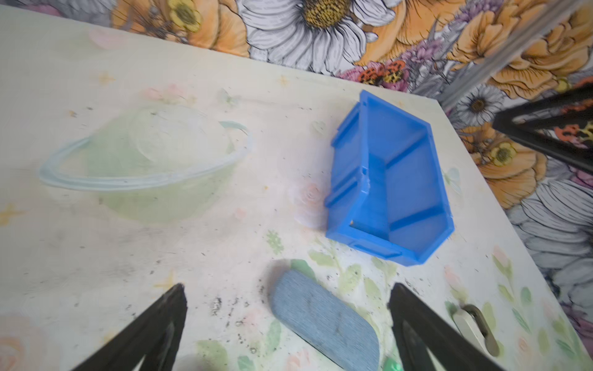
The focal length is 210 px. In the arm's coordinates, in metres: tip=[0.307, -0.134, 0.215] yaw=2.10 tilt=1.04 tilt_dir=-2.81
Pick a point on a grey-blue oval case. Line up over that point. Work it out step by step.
Grey-blue oval case: at (321, 321)
Spot straight below the gripper: (237, 310)
Gap right in the image ≈ 0.100 m
Gap up in the image ≈ -0.012 m
Image right, in the arm's axes = (cos(yaw), sin(yaw)) = (cos(2.10), sin(2.10)) = (-0.505, 0.863)
Image up, in the arm's axes = (-sin(yaw), cos(yaw)) = (-0.863, -0.505)
Move = gap right · image right + gap up · image up = 0.100 · (-0.505, 0.863) + (-0.012) · (-0.863, -0.505) = (-0.040, 0.092) m
Goal = tip + move = (0.307, -0.134) + (-0.040, 0.092) = (0.267, -0.042) m
Distance to move = √((-0.040)² + 0.092²) = 0.100 m
Lined up already (within 0.02 m)? 0.100 ≥ 0.02, so no
